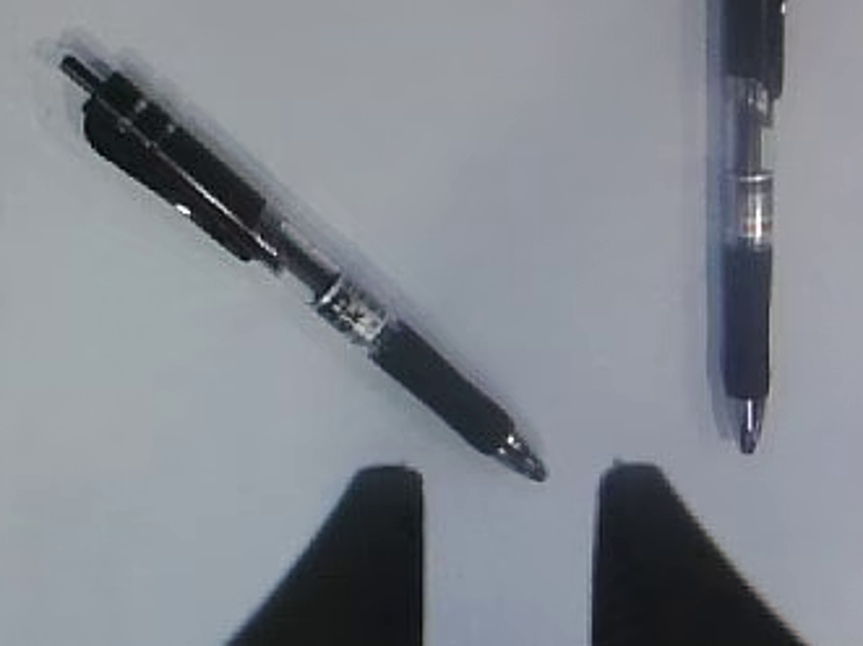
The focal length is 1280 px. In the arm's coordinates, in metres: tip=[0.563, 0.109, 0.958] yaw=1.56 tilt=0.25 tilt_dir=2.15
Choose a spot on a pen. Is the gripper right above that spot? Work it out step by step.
Pen: at (131, 128)
Spot straight below the gripper: (338, 185)
Gap right in the image: about -0.044 m
Gap up in the image: about 0.016 m
Image right, in the arm's axes = (cos(yaw), sin(yaw)) = (cos(1.56), sin(1.56)) = (0.011, 1.000)
Image up, in the arm's axes = (-sin(yaw), cos(yaw)) = (-1.000, 0.011)
Move = gap right * image right + gap up * image up = -0.044 * (0.011, 1.000) + 0.016 * (-1.000, 0.011) = (-0.016, -0.044) m
Goal = tip + move = (0.563, 0.109) + (-0.016, -0.044) = (0.547, 0.065) m
Distance to move = sqrt((-0.016)^2 + (-0.044)^2) = 0.047 m
Lined up (within 0.02 m)? 0.047 >= 0.02, so no
